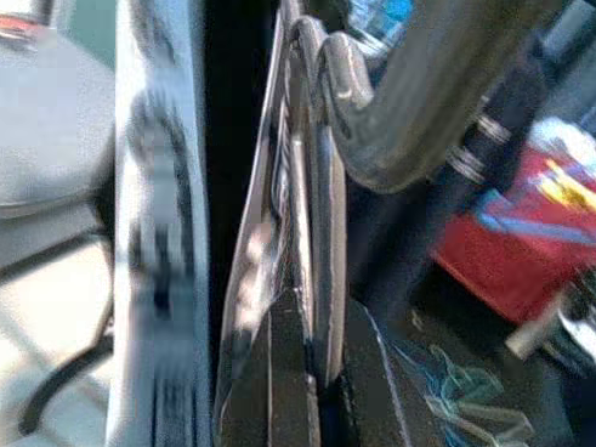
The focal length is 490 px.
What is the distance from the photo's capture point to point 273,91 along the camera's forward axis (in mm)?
130

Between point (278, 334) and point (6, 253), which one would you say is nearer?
point (278, 334)

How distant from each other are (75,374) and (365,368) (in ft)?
2.841

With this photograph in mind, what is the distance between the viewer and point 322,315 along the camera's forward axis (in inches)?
3.02

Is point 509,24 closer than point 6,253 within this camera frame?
Yes

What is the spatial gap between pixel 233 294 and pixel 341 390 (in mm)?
53

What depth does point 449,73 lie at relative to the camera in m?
0.064

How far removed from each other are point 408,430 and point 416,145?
0.126 feet

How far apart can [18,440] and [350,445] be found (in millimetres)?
952

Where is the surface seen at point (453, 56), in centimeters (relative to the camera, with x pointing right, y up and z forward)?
(1.9, 2.1, 6.3)

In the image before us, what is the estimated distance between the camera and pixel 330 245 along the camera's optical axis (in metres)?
0.078

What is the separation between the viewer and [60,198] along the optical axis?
2.732 ft

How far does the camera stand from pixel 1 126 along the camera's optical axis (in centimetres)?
83.6

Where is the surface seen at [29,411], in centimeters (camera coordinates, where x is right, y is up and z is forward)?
(-45.3, -31.7, 79.0)

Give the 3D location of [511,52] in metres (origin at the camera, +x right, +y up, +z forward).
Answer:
(0.027, 0.021, 0.064)

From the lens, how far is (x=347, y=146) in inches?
2.78

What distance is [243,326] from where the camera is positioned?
4.50 inches

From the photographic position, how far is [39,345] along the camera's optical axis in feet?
3.115

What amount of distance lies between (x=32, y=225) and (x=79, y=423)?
375 millimetres

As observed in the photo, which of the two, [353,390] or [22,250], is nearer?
[353,390]
